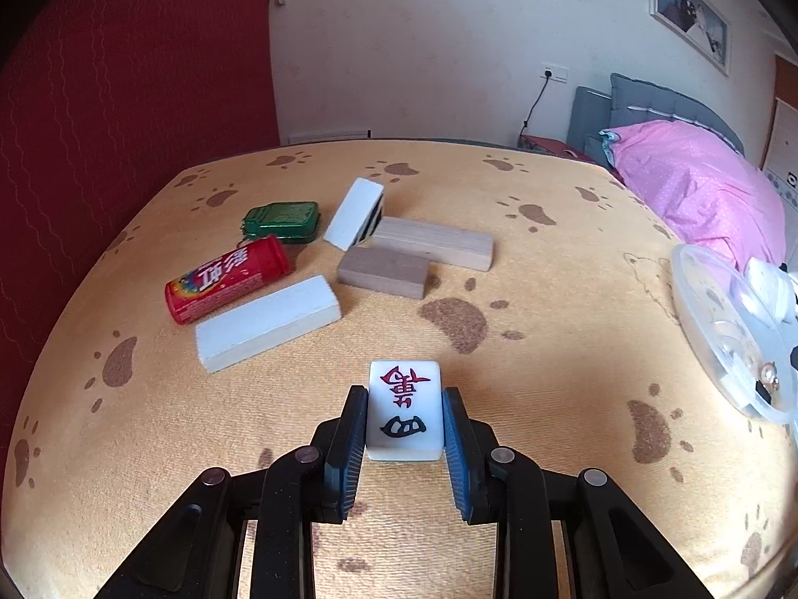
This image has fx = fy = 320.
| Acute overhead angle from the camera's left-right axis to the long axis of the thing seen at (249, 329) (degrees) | 30 |
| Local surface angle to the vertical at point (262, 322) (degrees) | 86 |
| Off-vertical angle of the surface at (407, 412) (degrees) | 87 |
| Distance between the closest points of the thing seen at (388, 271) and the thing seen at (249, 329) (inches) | 0.6 |
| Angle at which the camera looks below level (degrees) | 45 |
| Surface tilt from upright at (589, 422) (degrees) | 90 |
